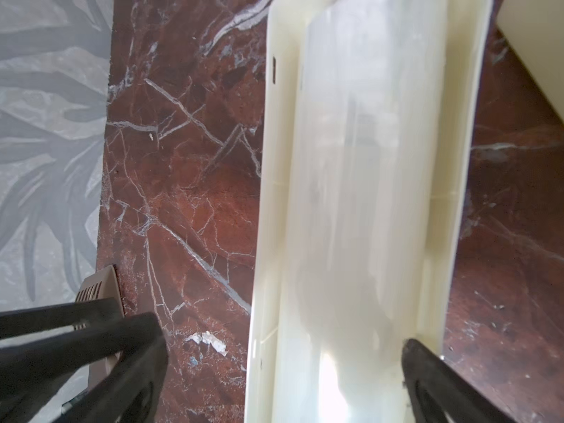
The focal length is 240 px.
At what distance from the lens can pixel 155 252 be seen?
0.266m

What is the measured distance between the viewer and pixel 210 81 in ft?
0.739

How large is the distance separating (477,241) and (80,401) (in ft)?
0.598

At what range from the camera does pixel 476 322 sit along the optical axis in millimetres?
135

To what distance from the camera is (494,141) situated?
0.428 ft

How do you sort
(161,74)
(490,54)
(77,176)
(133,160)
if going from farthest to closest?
1. (77,176)
2. (133,160)
3. (161,74)
4. (490,54)

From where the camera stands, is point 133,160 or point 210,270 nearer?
point 210,270

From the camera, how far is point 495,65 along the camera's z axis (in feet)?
0.425

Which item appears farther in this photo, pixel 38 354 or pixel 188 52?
pixel 188 52

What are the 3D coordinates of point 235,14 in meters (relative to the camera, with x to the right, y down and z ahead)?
(-0.041, -0.162, 0.211)

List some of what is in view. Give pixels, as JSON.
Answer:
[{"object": "roll", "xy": [353, 184]}]

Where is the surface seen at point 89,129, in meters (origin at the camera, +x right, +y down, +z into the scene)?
(-0.285, -0.113, 0.349)

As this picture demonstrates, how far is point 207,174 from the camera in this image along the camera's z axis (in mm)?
229

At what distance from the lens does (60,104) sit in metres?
0.318

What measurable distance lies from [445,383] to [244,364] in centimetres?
18.2

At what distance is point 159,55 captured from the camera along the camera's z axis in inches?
10.21

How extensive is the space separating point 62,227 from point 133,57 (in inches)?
9.73

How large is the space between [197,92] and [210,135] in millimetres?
45
